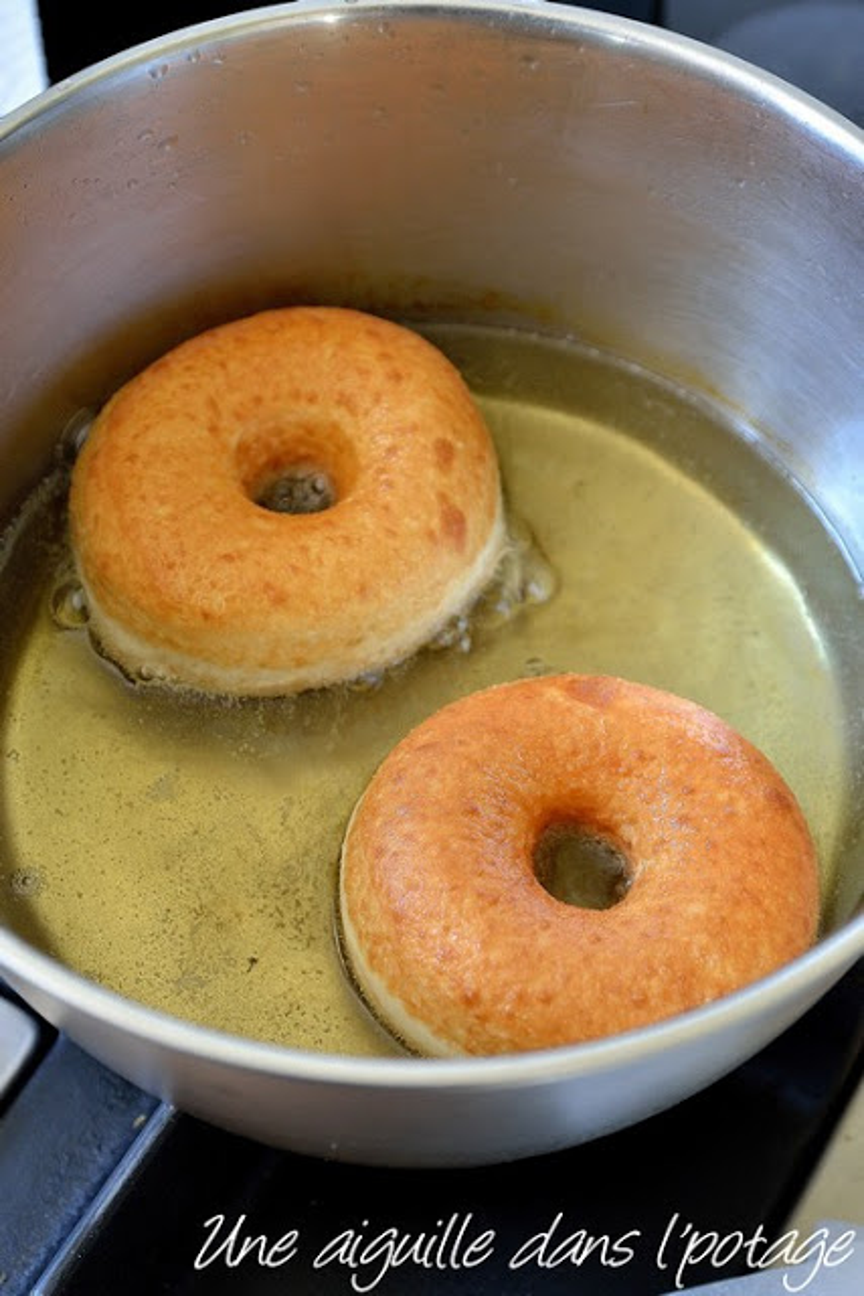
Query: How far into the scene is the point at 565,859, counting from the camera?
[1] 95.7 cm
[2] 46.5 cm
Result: [2]
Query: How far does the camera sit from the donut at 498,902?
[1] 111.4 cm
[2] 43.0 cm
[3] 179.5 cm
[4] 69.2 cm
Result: [2]
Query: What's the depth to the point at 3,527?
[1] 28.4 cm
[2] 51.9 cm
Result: [2]
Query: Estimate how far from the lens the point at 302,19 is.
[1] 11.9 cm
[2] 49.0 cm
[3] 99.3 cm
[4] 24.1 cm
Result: [2]
